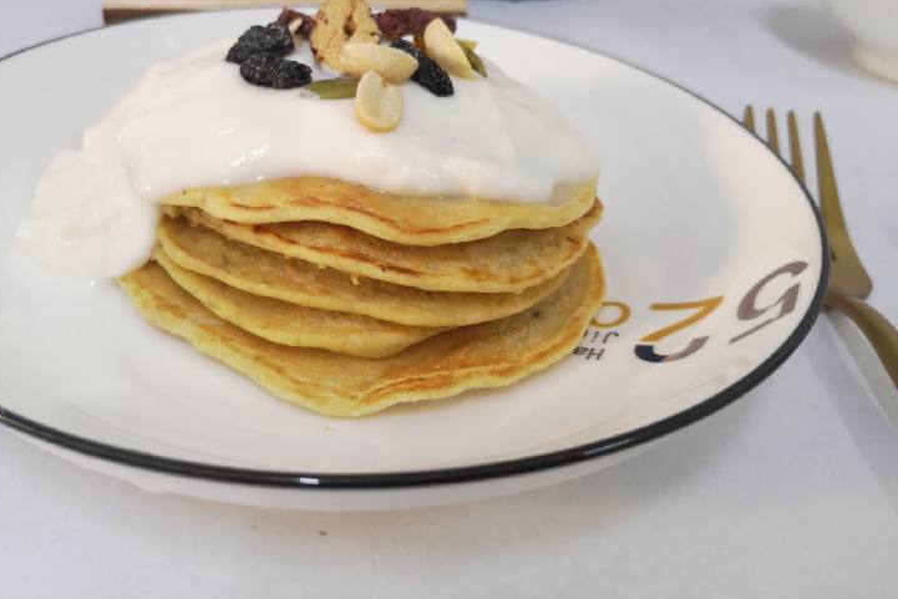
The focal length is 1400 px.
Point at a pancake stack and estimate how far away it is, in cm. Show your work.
Position in the image: (370, 287)
Edge pixels: (120, 279), (602, 294)
Span in pixels = √((602 − 120)² + (294 − 279)²) = 482 px
Real span ≈ 10.8 cm
Depth = focal length × real span / span in pixels = 1400 × 10.8 / 482 = 31.4 cm
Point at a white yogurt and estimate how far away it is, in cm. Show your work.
Position in the image: (277, 145)
Edge pixels: (37, 184), (566, 125)
Span in pixels = √((566 − 37)² + (184 − 125)²) = 532 px
Real span ≈ 12.2 cm
Depth = focal length × real span / span in pixels = 1400 × 12.2 / 532 = 32.1 cm
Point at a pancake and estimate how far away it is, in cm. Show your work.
Position in the image: (385, 375)
Edge pixels: (153, 323), (579, 338)
Span in pixels = √((579 − 153)² + (338 − 323)²) = 426 px
Real span ≈ 9.6 cm
Depth = focal length × real span / span in pixels = 1400 × 9.6 / 426 = 31.5 cm
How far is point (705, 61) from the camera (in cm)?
52.5
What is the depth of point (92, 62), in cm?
40.7
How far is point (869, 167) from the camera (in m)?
0.437
